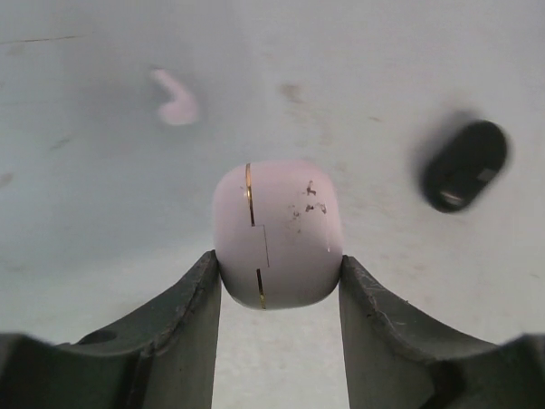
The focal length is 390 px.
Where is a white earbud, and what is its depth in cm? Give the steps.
Location: (179, 111)
Endpoints: (172, 76), (180, 124)
Span in the image = sqrt((180 - 172)^2 + (124 - 76)^2) = 49 px
Real span: about 2.6 cm
Distance from the camera = focal length * real span / span in the image = 390 * 2.6 / 49 = 20.7 cm
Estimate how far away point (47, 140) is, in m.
0.191
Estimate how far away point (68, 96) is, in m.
0.192
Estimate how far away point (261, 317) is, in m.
0.224
